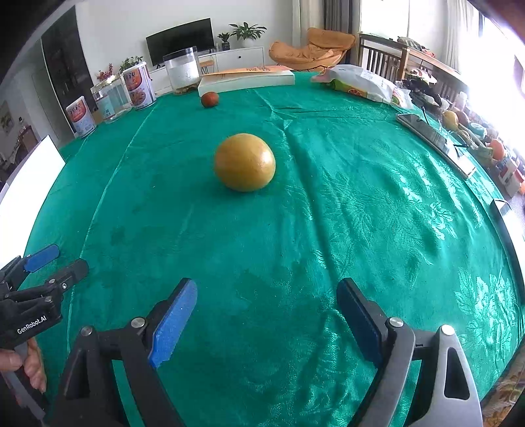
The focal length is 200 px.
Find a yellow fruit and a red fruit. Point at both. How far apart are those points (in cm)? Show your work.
Yellow fruit: at (244, 162), depth ≈ 14.7 cm
Red fruit: at (209, 99), depth ≈ 28.4 cm
Offset across the image ≈ 18.4 cm
Depth offset = 28.4 − 14.7 = 13.7 cm
Total distance = √(offset across the image² + depth offset²) = √(18.4² + 13.7²) = 22.9 cm
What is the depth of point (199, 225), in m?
0.157
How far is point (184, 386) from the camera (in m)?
0.088
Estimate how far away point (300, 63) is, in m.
1.262
